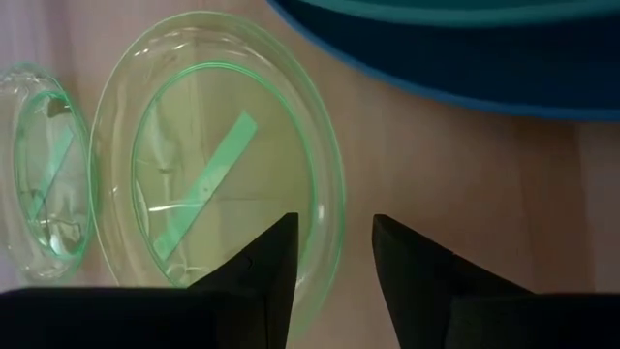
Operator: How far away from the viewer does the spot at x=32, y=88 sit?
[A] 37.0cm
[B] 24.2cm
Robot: B
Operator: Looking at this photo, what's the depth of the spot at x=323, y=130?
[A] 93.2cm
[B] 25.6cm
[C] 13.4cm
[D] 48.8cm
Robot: C
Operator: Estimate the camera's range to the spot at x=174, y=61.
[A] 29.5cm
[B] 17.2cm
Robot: B
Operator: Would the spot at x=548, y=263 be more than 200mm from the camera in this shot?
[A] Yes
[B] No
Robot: B
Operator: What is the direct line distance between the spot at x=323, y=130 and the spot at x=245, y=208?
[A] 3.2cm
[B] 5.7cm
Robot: B
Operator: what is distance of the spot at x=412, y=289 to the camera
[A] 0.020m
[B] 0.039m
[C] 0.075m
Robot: C
